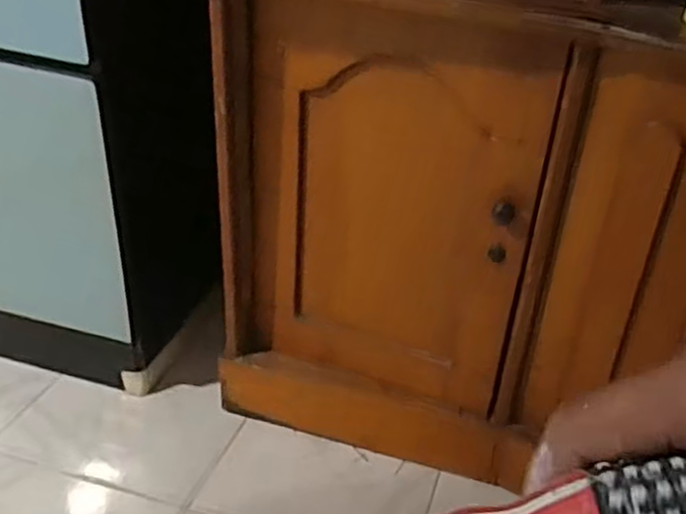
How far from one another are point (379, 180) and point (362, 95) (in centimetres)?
10.7

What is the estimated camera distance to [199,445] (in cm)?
105.7

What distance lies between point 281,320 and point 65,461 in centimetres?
35.1

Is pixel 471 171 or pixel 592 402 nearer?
pixel 592 402

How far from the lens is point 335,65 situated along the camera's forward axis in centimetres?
81.2

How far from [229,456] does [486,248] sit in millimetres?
503

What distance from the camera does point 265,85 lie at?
2.801ft

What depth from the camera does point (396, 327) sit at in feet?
3.097

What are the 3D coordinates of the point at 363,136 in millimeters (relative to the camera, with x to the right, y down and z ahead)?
(27, -148, 848)

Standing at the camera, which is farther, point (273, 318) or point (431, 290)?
point (273, 318)

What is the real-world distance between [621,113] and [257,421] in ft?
2.281

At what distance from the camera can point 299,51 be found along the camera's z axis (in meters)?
0.815

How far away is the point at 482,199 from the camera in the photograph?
31.50 inches

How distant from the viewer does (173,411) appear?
108.9 cm

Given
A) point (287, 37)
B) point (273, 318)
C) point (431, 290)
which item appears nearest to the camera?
point (287, 37)

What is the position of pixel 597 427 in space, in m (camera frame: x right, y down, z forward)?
(0.069, 0.047, 0.184)

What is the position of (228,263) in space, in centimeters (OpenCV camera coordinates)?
(-15.2, 0.8, 97.4)

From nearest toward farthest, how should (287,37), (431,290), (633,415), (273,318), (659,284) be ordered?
(633,415), (659,284), (287,37), (431,290), (273,318)

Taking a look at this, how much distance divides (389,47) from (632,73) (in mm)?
265

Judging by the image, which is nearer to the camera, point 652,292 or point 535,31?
point 535,31

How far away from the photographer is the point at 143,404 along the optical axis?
1.094 m

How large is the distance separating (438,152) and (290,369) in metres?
0.412

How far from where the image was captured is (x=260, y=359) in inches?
41.08
